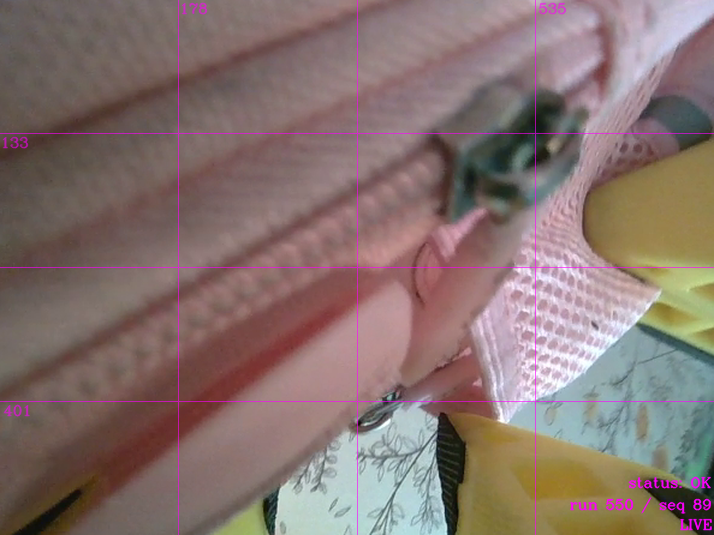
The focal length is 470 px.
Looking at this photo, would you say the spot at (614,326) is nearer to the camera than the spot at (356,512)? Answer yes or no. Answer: yes
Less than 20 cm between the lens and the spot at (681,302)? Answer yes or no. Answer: yes
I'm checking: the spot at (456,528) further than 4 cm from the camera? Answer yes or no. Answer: yes
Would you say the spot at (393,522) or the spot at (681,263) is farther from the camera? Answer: spot at (393,522)
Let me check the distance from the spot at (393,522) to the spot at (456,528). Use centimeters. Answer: 7.5
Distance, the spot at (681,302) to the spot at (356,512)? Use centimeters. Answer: 10.4
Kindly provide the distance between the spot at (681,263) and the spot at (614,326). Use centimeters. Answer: 1.7
